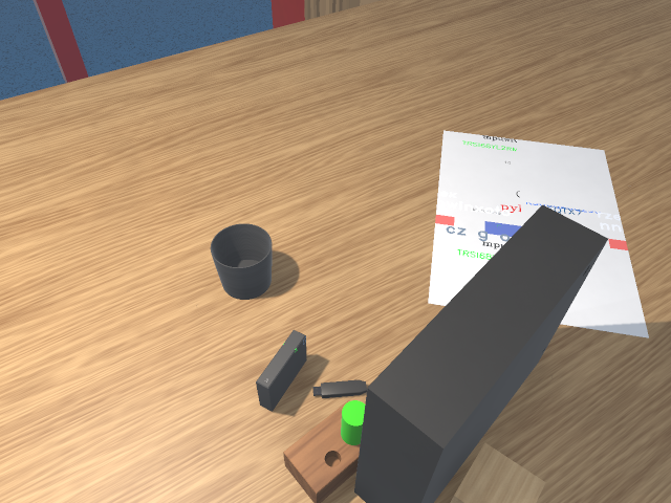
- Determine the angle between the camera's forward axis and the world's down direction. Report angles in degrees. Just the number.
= 42
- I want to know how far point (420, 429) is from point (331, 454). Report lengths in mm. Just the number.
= 157
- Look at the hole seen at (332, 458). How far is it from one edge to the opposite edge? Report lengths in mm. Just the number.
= 12
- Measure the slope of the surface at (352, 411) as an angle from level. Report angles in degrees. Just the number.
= 0
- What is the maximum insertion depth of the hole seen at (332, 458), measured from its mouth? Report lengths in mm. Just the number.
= 11
